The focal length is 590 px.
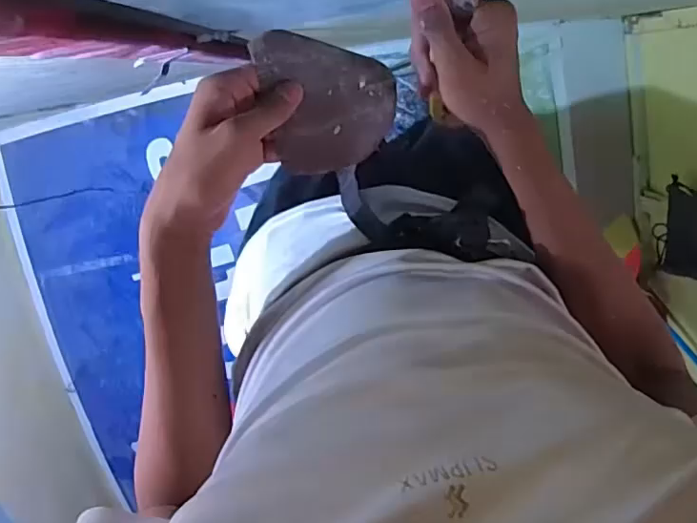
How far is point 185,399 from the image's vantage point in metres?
0.392

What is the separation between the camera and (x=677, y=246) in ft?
5.205

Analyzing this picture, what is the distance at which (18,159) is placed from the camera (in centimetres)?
203.2

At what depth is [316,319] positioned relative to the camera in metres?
0.375

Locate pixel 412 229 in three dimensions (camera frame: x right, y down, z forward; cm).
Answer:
(4.7, -2.3, 42.3)

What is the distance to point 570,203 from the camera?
407 millimetres

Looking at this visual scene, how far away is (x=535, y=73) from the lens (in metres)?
1.823

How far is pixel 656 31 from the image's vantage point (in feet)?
5.286

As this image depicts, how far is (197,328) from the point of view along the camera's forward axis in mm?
389

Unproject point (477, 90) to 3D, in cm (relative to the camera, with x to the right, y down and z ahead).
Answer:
(8.4, -11.2, 36.9)

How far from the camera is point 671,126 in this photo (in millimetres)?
1643

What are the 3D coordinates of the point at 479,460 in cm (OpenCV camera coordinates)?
(5.1, 8.0, 22.0)
